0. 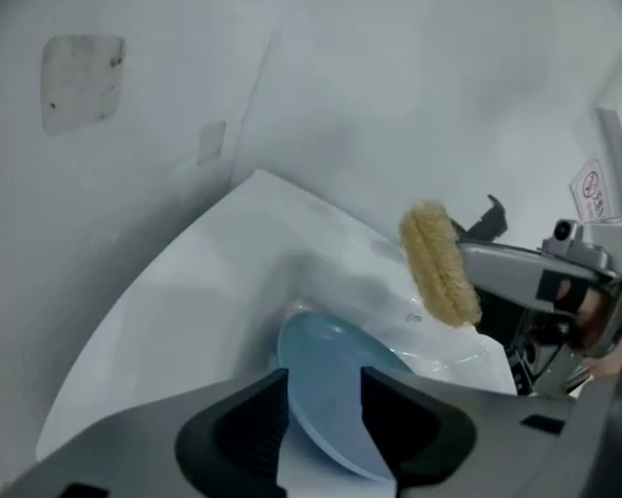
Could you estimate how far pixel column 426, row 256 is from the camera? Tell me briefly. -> The depth of pixel column 426, row 256 is 11.2 centimeters.
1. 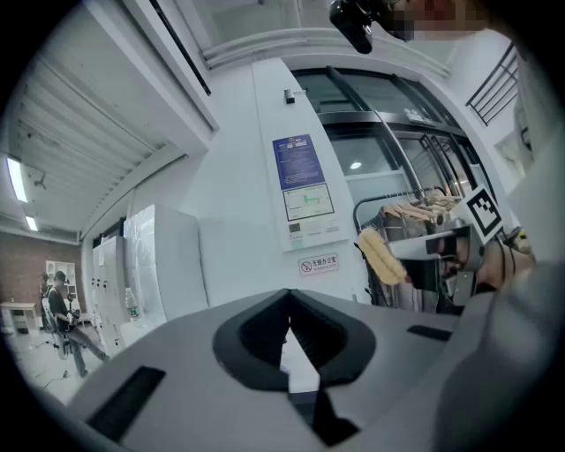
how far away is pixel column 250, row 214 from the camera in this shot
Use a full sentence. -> From the viewpoint of this photo, pixel column 250, row 214 is 90.3 centimeters away.
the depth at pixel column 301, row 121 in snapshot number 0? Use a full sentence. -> Pixel column 301, row 121 in snapshot number 0 has a depth from the camera of 27.8 centimeters.
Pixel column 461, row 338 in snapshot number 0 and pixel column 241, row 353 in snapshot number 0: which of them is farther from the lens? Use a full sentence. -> Given pixel column 461, row 338 in snapshot number 0 and pixel column 241, row 353 in snapshot number 0, the farther one from the lens is pixel column 461, row 338 in snapshot number 0.
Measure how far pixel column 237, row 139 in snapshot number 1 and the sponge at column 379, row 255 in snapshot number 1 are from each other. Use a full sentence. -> The vector from pixel column 237, row 139 in snapshot number 1 to the sponge at column 379, row 255 in snapshot number 1 has a length of 134.0 centimeters.
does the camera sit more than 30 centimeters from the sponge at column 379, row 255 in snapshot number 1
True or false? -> false
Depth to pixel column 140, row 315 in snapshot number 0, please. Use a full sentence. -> Looking through the camera, pixel column 140, row 315 in snapshot number 0 is about 10.9 centimeters away.
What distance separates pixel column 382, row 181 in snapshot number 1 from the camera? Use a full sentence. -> Pixel column 382, row 181 in snapshot number 1 sits 118.9 centimeters from the camera.
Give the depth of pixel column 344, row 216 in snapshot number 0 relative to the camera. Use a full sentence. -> Pixel column 344, row 216 in snapshot number 0 appears at a camera distance of 33.4 centimeters.
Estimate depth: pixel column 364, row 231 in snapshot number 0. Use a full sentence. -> Pixel column 364, row 231 in snapshot number 0 appears at a camera distance of 33.4 centimeters.
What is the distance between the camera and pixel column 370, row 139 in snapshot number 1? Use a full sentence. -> Seen from the camera, pixel column 370, row 139 in snapshot number 1 lies at a depth of 135.3 centimeters.
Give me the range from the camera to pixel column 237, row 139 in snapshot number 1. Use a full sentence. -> Relative to the camera, pixel column 237, row 139 in snapshot number 1 sits at a depth of 105.9 centimeters.
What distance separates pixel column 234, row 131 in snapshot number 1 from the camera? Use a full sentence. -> The z-distance from the camera to pixel column 234, row 131 in snapshot number 1 is 109.1 centimeters.
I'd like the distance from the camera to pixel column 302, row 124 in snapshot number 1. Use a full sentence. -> In camera coordinates, pixel column 302, row 124 in snapshot number 1 has a depth of 98.1 centimeters.
